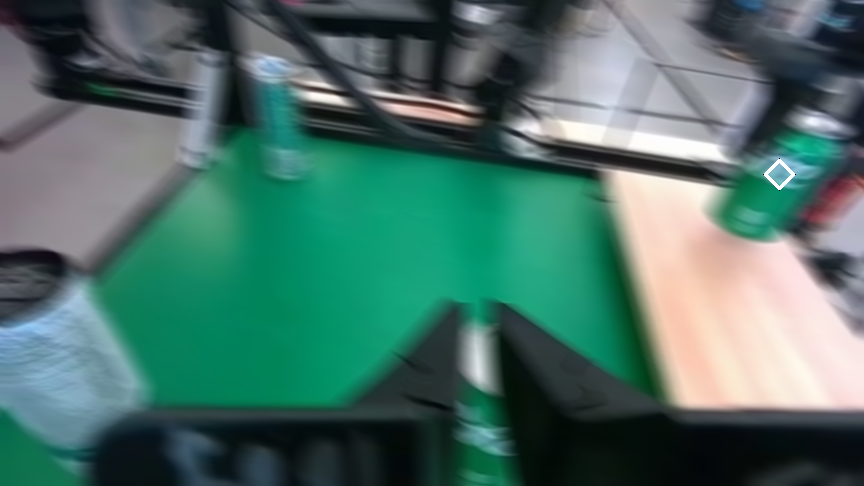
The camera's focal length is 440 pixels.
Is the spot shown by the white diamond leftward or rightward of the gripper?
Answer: Right
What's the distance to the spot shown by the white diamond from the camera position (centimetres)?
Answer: 40.3 cm
